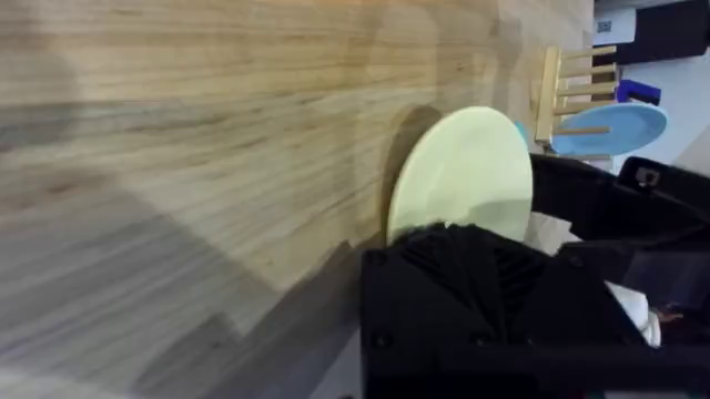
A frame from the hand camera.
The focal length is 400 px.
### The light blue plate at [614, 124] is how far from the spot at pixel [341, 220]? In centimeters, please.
roughly 41.7 cm

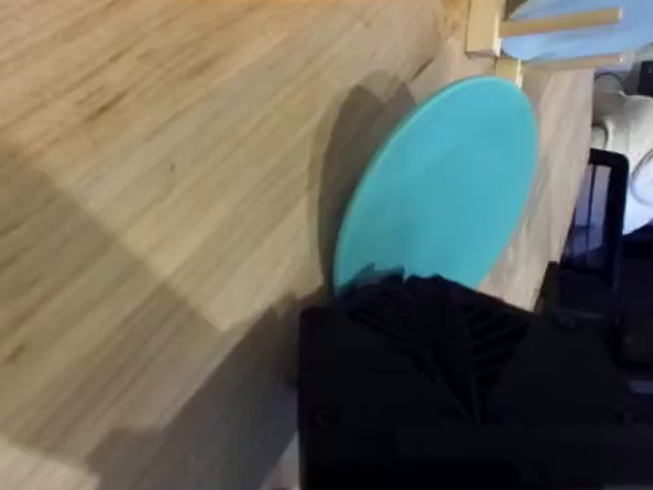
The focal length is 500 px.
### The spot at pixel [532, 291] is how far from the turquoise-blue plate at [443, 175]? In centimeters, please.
roughly 42.9 cm

